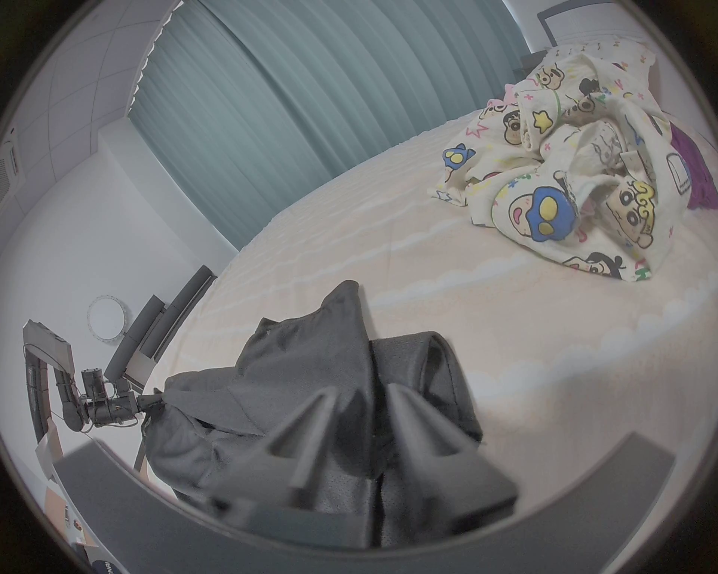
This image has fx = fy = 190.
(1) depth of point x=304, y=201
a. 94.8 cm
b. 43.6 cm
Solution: a
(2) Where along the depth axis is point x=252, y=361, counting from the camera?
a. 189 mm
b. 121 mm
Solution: a
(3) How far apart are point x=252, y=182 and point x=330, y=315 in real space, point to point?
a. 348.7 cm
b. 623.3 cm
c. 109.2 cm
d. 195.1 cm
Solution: d
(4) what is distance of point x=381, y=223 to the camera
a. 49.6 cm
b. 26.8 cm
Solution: b
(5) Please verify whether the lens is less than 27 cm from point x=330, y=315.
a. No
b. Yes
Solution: b
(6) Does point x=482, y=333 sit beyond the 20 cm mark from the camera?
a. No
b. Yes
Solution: a
